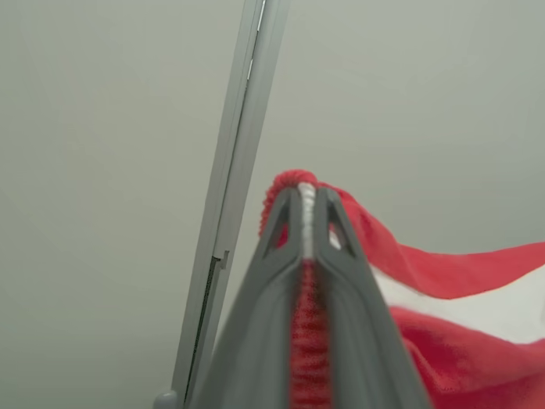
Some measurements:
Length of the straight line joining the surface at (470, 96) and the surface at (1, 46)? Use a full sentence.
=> Going straight from the surface at (470, 96) to the surface at (1, 46) covers 0.824 m.
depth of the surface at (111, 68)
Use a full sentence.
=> The distance from the camera to the surface at (111, 68) is 0.526 m.
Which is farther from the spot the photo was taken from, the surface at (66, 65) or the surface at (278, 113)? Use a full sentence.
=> Given the surface at (66, 65) and the surface at (278, 113), the farther one from the lens is the surface at (278, 113).
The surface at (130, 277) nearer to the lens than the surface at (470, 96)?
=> Yep
